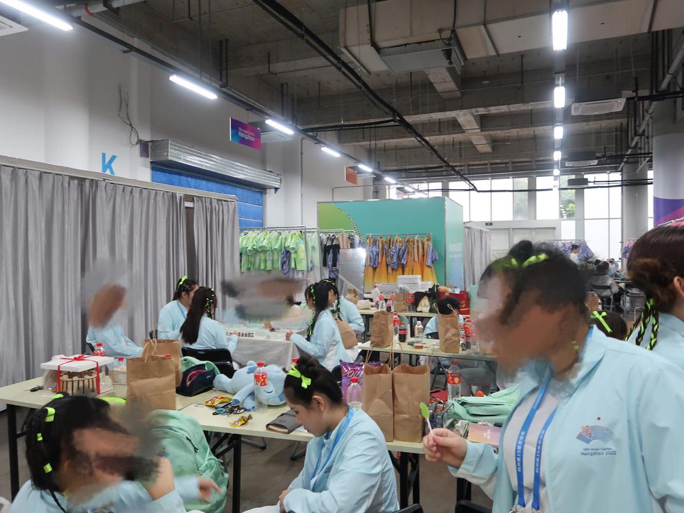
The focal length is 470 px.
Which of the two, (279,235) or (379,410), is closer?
(379,410)

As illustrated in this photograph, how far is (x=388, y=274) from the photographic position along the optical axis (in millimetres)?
9794

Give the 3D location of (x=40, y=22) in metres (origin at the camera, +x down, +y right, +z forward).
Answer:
(-2.72, -3.51, 5.37)

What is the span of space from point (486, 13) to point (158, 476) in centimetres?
606

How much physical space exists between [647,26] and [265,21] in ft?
18.0

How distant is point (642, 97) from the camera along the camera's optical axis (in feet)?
25.4

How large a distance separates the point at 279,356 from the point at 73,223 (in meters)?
2.82

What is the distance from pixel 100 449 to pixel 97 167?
6.92m

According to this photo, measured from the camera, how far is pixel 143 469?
0.98m

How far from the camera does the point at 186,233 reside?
6.81 m

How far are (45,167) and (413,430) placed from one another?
471cm

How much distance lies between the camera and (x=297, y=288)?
4.12 m

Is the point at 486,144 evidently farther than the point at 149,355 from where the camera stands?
Yes

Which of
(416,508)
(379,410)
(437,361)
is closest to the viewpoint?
(416,508)

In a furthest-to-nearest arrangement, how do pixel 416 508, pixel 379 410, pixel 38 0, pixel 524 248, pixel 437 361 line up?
pixel 437 361
pixel 38 0
pixel 379 410
pixel 416 508
pixel 524 248

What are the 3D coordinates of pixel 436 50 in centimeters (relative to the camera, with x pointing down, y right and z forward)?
(-247, 114, 572)

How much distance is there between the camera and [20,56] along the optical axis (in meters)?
5.79

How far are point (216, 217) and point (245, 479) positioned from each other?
465 cm

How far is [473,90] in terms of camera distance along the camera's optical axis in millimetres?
10490

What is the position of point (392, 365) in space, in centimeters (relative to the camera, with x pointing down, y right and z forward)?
(71, 33, 306)

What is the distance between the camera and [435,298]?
7.23 meters

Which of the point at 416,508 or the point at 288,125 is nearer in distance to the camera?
the point at 416,508

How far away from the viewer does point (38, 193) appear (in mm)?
4856
